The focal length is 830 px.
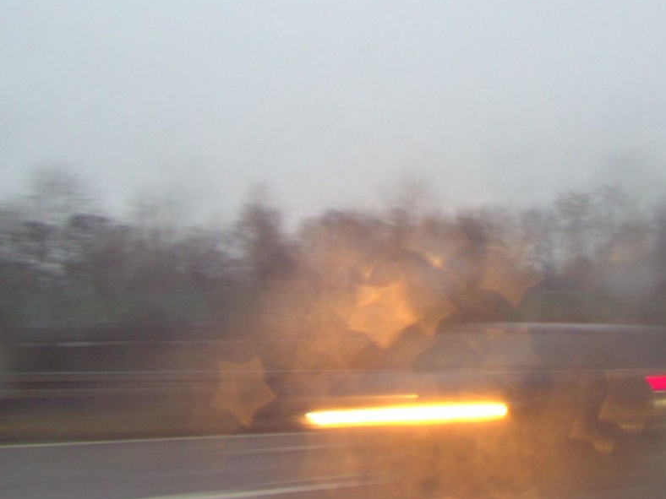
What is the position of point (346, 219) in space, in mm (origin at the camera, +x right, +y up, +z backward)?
(666, 1385, -41333)

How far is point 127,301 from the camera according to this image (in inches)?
1617

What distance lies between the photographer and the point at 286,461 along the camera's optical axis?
25.9ft

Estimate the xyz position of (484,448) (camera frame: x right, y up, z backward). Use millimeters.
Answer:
(1500, -1892, -8035)

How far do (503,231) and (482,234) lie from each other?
1021mm

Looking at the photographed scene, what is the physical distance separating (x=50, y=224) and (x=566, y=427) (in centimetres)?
3841

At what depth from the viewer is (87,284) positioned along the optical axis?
38381 mm

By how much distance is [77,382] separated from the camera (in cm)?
1029

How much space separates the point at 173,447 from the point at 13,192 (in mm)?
35306

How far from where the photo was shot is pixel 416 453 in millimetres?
8339

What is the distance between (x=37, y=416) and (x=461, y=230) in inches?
1281

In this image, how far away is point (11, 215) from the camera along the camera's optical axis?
39286 mm

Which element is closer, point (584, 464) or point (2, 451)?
point (584, 464)

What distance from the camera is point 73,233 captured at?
41889mm

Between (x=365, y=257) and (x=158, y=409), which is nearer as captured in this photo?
(x=158, y=409)

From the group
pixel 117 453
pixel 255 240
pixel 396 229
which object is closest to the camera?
pixel 117 453

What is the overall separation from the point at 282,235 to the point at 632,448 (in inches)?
1371

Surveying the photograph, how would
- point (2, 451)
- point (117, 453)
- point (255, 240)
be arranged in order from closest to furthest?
point (117, 453), point (2, 451), point (255, 240)

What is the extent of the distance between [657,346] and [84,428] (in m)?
6.55

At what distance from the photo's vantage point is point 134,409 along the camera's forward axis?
10902 mm

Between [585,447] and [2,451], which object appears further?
[2,451]

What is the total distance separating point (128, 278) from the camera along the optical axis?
41120mm

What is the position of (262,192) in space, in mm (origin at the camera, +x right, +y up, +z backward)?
(-3486, 2700, -41899)
